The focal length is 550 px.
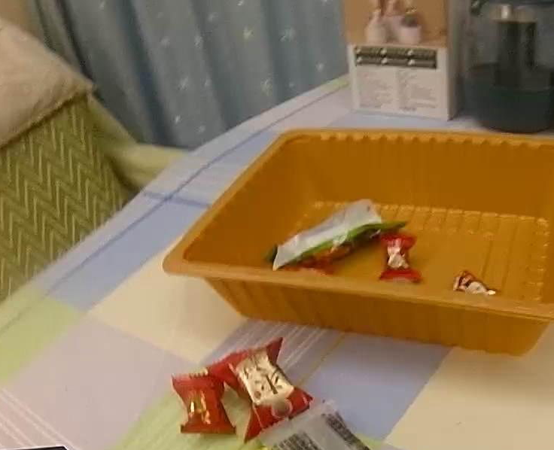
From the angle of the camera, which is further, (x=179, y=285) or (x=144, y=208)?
(x=144, y=208)

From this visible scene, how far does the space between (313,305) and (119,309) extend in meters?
0.19

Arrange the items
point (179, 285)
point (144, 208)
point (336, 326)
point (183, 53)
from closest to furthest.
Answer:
point (336, 326)
point (179, 285)
point (144, 208)
point (183, 53)

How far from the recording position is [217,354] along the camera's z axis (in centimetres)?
38.7

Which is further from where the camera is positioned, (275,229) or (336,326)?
(275,229)

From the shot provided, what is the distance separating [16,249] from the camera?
1.12m

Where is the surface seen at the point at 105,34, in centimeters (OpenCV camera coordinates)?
(-45.2, -50.4, 136.0)

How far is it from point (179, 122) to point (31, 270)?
0.49m

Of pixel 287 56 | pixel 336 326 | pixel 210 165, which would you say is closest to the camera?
pixel 336 326

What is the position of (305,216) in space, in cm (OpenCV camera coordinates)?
(2.5, -0.8, 51.4)

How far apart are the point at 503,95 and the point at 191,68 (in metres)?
0.85

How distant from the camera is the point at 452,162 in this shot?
45.6 centimetres

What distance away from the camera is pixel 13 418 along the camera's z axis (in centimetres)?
38.0

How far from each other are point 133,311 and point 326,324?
0.17 m

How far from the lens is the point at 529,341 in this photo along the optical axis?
0.31 metres

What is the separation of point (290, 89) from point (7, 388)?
83.6cm

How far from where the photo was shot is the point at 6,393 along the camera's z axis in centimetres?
40.6

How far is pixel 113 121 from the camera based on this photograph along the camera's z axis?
4.782 ft

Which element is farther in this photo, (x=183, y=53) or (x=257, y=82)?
(x=183, y=53)

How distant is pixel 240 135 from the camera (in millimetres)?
736

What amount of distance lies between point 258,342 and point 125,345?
11.1 centimetres

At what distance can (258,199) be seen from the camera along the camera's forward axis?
471 mm

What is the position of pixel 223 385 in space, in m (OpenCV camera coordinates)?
(-0.035, 0.099, 0.344)
